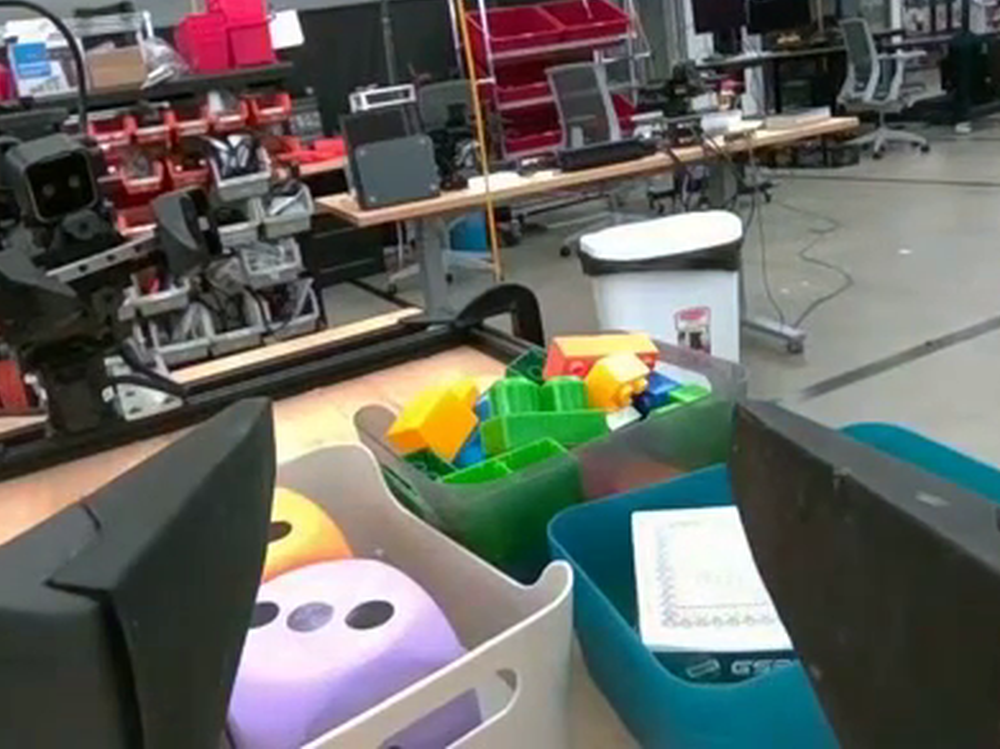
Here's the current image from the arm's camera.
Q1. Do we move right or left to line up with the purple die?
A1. Left.

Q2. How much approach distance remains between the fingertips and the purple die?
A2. 125 millimetres.

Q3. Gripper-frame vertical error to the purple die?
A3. 151 millimetres down.

